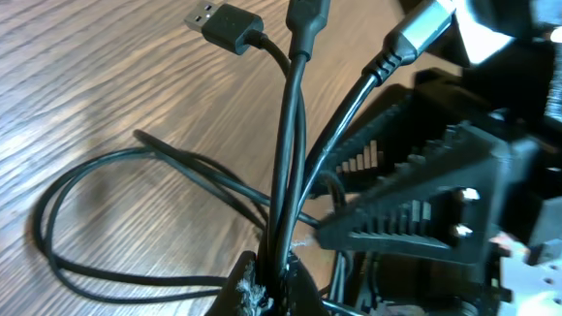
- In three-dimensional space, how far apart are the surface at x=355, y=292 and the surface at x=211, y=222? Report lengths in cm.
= 22.1
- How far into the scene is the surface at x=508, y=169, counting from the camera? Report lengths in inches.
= 4.7
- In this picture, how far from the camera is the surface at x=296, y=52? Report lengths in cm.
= 11.3
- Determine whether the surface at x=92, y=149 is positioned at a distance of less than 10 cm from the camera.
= No
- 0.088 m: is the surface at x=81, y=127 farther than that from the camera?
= Yes
